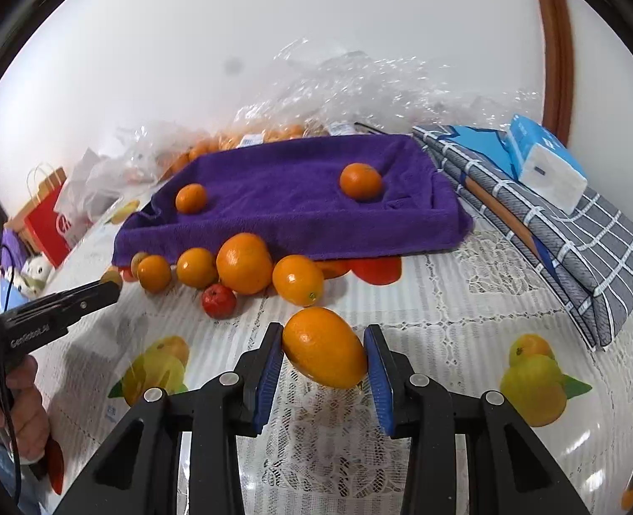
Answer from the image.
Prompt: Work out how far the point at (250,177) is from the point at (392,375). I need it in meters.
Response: About 0.321 m

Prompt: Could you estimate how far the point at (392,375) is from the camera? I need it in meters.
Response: About 0.079 m

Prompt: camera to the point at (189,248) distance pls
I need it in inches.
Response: About 8.2 in

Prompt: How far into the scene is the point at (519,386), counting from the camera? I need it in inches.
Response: About 3.9 in

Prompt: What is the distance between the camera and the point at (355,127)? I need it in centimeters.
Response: About 37.1 cm

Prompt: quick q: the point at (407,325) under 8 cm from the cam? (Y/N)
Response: N

